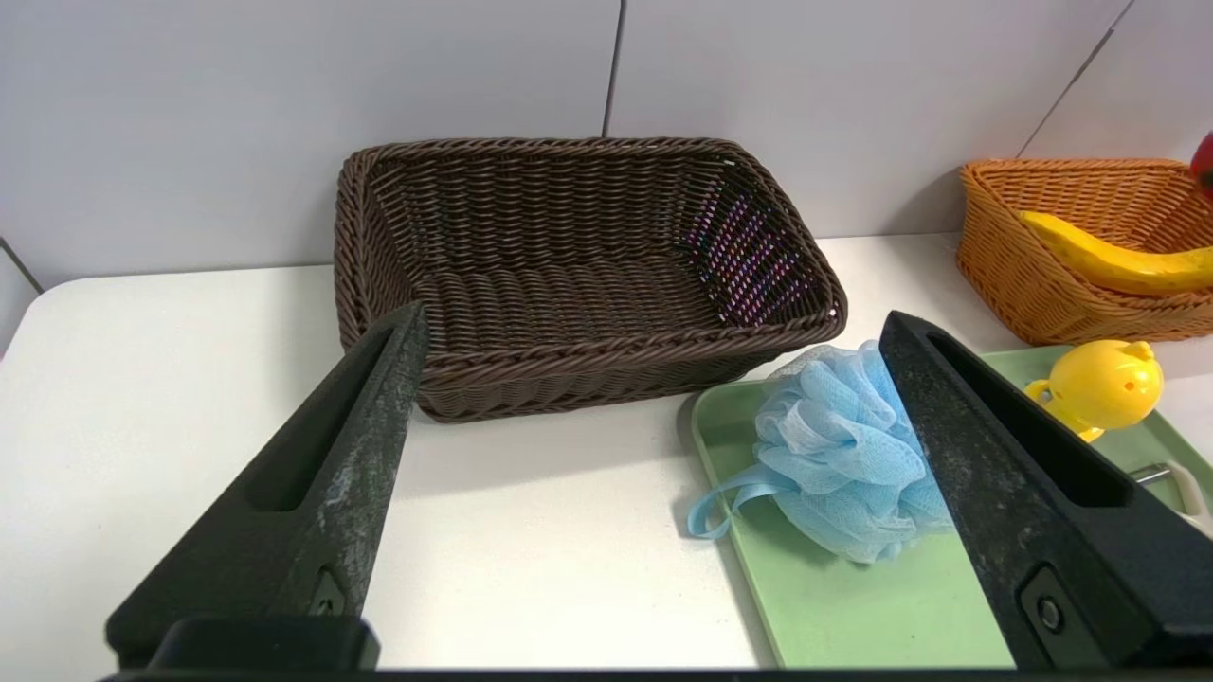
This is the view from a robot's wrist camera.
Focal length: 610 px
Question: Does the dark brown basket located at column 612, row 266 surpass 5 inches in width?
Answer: yep

